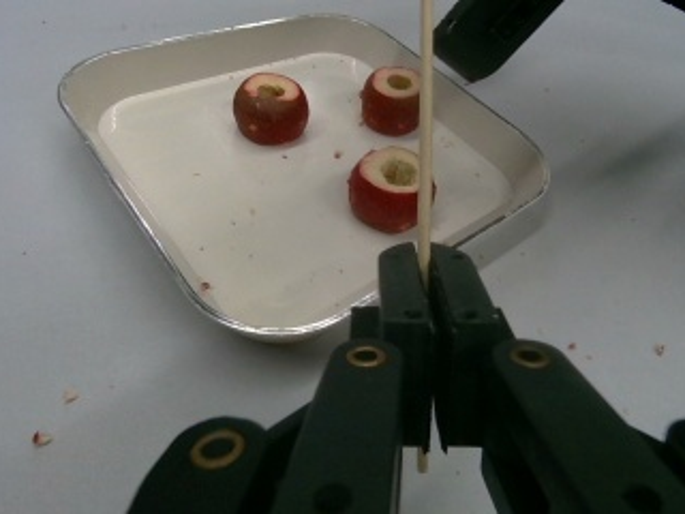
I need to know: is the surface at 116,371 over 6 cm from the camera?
yes

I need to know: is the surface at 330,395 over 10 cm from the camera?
no

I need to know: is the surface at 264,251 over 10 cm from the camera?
yes

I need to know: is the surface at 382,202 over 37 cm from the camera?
no

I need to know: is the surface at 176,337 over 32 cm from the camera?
no

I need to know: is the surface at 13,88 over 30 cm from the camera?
no

